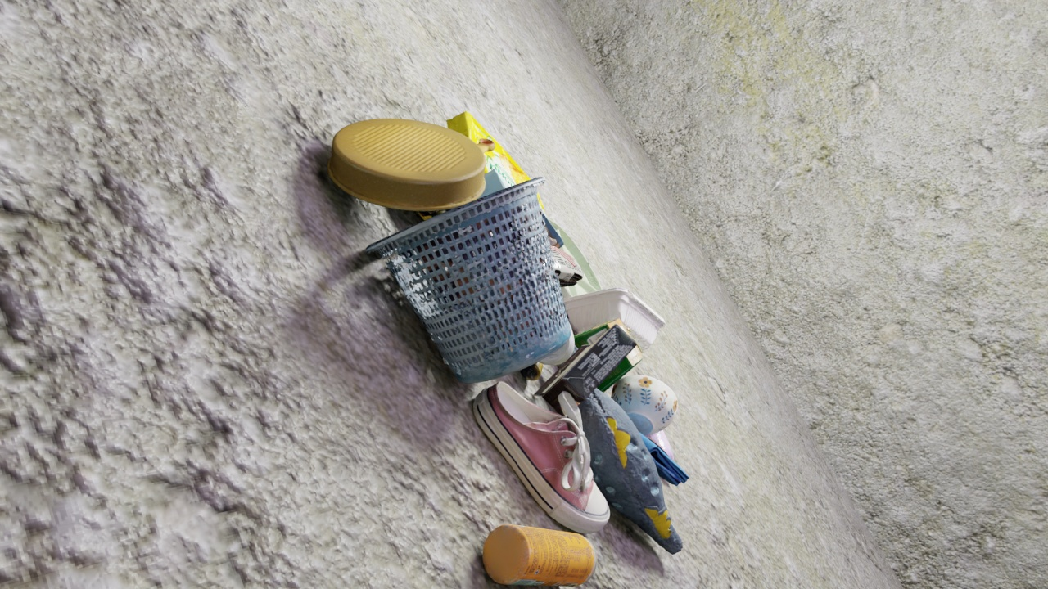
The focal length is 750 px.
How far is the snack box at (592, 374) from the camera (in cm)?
102.7
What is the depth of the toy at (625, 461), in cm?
108.1
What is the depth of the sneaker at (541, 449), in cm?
92.8
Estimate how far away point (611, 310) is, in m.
1.32
